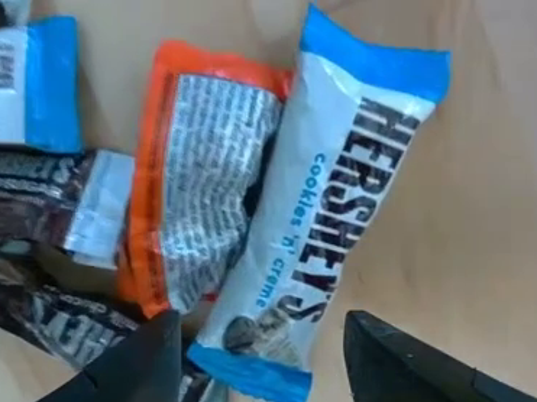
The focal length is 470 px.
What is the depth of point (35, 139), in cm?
11.9
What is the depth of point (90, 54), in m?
0.121
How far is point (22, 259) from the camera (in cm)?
13.3
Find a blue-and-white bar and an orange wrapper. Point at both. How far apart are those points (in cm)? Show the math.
Blue-and-white bar: pixel (327, 217), depth ~ 10.1 cm
Orange wrapper: pixel (190, 172), depth ~ 10.0 cm
Difference in the image plane ~ 3.1 cm
Depth difference = 10.1 - 10.0 = 0.1 cm
Total distance = sqrt(difference in the image plane**2 + depth difference**2) = sqrt(3.1**2 + 0.1**2) = 3.1 cm
